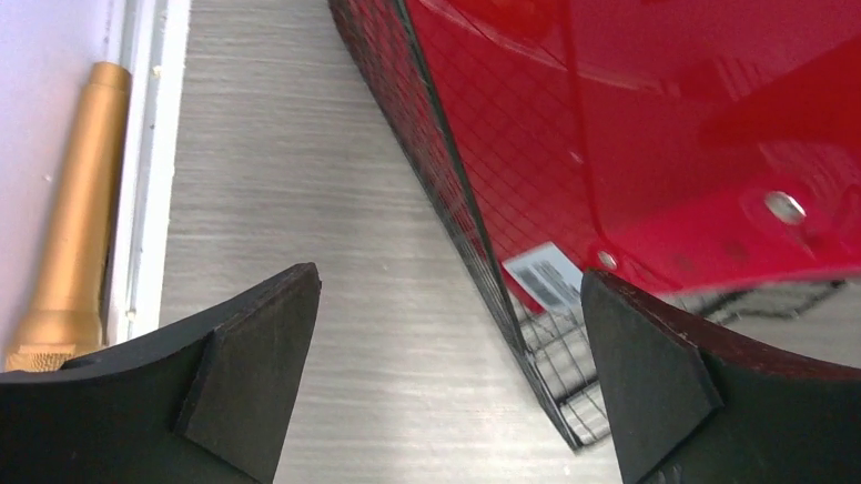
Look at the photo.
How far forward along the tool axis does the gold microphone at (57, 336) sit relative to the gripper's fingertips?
Close to 48 mm.

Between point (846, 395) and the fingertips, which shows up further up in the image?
The fingertips are further up in the image.

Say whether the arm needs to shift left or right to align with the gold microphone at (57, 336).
Left, I think.

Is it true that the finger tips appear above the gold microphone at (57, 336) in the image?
Yes.

